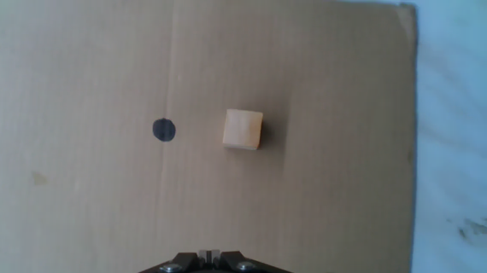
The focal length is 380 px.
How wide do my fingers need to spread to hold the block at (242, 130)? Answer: 3.1 centimetres
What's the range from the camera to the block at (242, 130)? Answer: 32.2 centimetres
